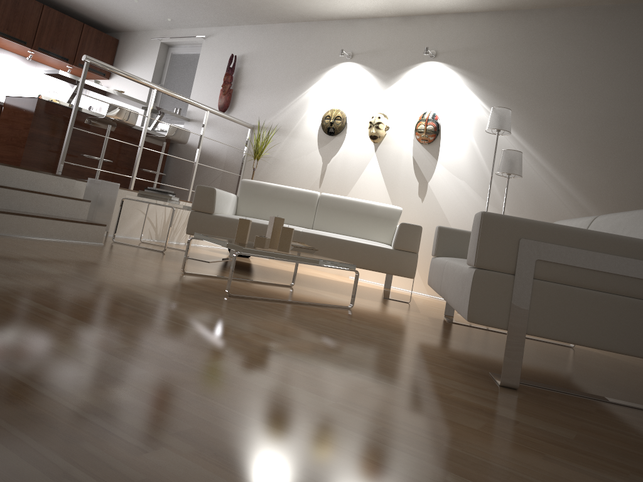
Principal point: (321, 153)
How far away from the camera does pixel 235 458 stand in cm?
92

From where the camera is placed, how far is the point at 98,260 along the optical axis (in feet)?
10.3

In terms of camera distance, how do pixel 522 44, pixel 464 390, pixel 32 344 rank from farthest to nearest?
pixel 522 44 > pixel 464 390 > pixel 32 344

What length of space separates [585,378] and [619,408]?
1.58 ft

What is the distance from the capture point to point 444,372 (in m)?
1.91

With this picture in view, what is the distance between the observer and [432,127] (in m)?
5.36

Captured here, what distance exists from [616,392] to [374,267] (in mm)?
2035

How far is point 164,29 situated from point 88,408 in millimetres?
7419

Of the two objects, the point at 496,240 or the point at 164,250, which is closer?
the point at 496,240

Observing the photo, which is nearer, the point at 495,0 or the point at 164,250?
the point at 164,250

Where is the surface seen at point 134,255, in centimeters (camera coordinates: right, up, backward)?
(-130, -71, -381)

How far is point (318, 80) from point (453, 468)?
5416 millimetres

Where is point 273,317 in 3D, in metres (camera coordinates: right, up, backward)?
(-0.21, -0.71, -2.37)

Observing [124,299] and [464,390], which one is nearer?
[464,390]

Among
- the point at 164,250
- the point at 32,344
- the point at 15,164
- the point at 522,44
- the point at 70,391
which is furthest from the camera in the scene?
the point at 15,164

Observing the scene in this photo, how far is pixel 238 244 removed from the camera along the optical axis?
2933mm

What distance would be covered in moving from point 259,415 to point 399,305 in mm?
2801

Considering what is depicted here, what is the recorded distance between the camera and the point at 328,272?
18.6 ft

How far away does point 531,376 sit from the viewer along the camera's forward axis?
2135 mm

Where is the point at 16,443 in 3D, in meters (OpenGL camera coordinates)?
(-0.46, -0.44, -0.83)

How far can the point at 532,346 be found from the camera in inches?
119

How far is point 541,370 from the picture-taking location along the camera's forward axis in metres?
2.31

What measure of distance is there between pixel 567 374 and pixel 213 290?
1686mm
